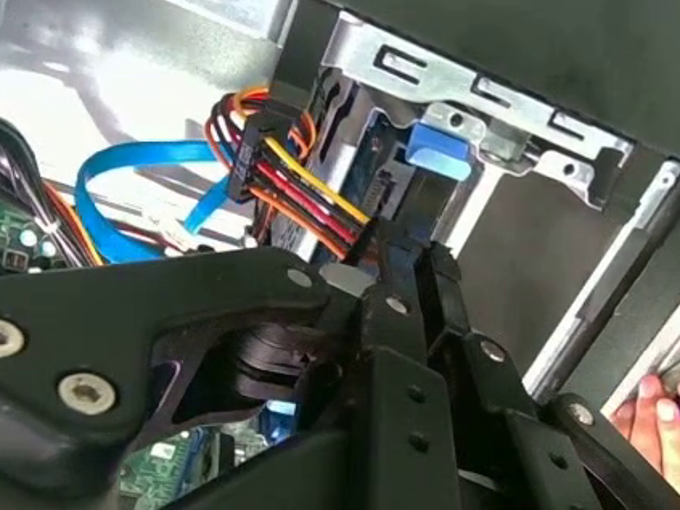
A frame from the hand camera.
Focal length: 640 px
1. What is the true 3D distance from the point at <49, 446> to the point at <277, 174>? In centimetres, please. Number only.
10.6
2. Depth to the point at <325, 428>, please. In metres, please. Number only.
0.087
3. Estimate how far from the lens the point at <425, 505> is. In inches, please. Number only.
2.7
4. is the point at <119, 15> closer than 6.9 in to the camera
nope
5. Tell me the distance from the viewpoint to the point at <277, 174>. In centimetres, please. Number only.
16.1
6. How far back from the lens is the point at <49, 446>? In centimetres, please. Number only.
6.3
